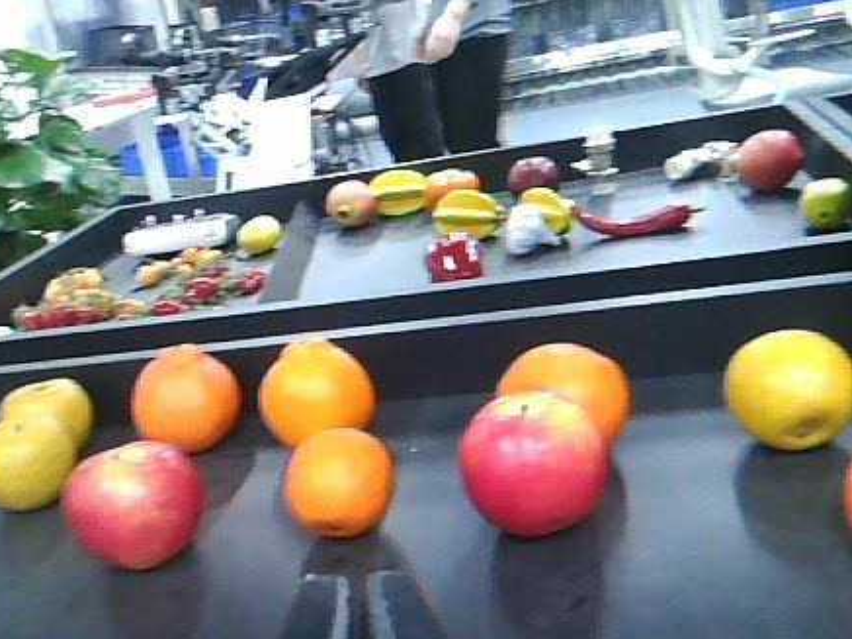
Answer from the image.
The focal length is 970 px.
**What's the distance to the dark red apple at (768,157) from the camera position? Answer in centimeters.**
Approximately 127.3 centimeters.

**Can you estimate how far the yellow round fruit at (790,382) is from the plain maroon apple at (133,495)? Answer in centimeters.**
roughly 45.1 centimeters

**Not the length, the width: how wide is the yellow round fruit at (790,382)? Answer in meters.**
0.084 meters wide.

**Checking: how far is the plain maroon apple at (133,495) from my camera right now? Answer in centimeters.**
The depth is 66.6 centimeters.

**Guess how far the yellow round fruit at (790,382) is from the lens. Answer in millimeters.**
Estimated at 653 millimeters.

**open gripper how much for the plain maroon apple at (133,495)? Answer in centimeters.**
9.6 centimeters, roughly.

